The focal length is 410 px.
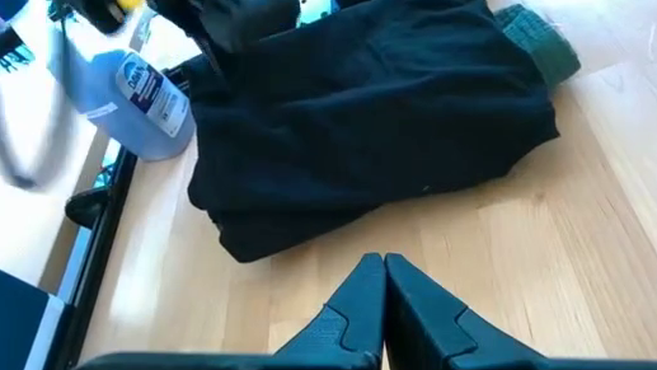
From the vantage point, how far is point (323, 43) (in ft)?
1.19

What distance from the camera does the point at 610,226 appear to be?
0.26 metres

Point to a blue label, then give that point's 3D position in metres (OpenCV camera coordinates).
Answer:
[132,99], at (-0.230, -0.100, 0.489)

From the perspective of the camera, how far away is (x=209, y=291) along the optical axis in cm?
39.4

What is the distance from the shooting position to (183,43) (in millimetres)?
725

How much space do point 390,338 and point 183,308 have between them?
35.5 centimetres

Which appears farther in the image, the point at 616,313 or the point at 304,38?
the point at 304,38

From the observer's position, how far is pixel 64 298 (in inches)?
19.12

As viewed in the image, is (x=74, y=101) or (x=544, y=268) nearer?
(x=544, y=268)

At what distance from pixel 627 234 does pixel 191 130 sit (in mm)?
494

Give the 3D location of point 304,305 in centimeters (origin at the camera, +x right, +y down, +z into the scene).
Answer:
(-2.0, 10.0, 33.6)

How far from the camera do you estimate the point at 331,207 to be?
32.6cm

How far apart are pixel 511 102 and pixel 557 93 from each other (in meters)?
0.08

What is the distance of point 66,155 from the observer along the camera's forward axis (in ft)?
2.15

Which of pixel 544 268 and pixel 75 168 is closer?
pixel 544 268

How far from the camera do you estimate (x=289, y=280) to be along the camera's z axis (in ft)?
1.18

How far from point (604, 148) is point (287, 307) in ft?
0.89

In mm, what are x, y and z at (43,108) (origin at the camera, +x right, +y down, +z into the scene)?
(-565, -151, 825)
